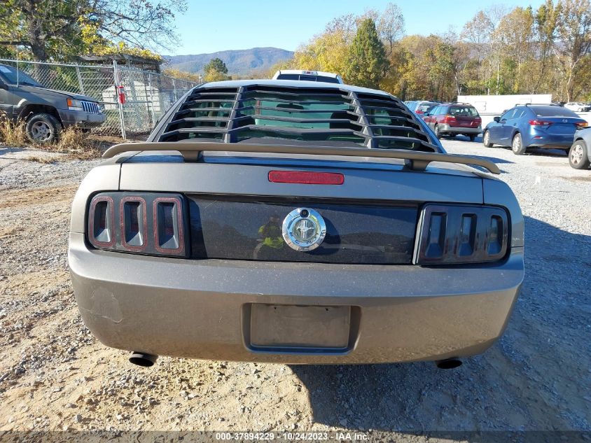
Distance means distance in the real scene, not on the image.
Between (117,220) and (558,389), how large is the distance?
2.55 meters

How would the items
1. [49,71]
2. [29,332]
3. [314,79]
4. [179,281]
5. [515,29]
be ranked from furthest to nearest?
[515,29], [49,71], [314,79], [29,332], [179,281]

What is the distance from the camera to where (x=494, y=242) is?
1.79m

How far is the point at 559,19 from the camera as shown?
42.5 meters

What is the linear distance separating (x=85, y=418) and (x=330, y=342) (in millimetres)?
1319

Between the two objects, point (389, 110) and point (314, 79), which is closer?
point (389, 110)

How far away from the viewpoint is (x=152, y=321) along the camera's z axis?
1.67 metres

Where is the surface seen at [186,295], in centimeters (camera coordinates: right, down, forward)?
(-43, 30, 160)

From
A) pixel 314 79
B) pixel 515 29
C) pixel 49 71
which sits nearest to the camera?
pixel 314 79

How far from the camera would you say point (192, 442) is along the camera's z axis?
1892 mm

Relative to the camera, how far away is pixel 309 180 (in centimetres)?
166

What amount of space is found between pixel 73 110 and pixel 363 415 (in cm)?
1051

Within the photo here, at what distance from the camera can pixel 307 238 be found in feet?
5.46

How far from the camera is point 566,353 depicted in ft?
8.73

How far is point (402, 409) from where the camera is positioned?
85.0 inches

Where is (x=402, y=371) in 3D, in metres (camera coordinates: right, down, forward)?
(0.66, 0.93, 2.48)

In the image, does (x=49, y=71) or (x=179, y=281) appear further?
(x=49, y=71)

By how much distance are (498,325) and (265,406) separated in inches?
48.6

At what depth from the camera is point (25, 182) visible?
722cm

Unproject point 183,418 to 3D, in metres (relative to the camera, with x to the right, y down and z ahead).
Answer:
(-0.57, 1.00, 2.03)

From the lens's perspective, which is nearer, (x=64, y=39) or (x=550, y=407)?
(x=550, y=407)

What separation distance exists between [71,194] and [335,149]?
20.2ft

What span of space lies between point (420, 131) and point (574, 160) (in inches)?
388
